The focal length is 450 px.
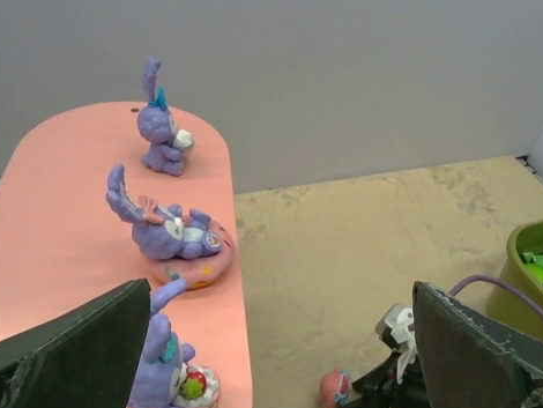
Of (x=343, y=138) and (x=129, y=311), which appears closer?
(x=129, y=311)

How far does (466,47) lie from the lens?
83.4cm

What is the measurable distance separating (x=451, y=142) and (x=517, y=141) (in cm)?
19.4

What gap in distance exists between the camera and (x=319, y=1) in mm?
712

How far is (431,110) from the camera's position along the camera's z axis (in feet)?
3.00

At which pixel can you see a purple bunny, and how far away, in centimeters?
(163, 379), 20.3 centimeters

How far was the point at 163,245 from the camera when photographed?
0.28 meters

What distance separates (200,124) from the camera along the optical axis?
1.491ft

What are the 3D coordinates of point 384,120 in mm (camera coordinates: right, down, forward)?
(228, -168, 900)

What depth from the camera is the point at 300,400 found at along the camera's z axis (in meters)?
0.61

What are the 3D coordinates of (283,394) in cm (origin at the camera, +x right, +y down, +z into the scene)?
(1.7, 26.3, 61.3)

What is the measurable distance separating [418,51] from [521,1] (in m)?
0.21

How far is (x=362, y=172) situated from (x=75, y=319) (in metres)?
0.91

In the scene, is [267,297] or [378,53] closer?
[267,297]

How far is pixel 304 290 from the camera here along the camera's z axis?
2.454 ft

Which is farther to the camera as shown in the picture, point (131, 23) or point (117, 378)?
point (131, 23)

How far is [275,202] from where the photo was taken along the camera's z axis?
2.984 feet

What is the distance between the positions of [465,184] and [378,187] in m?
0.20
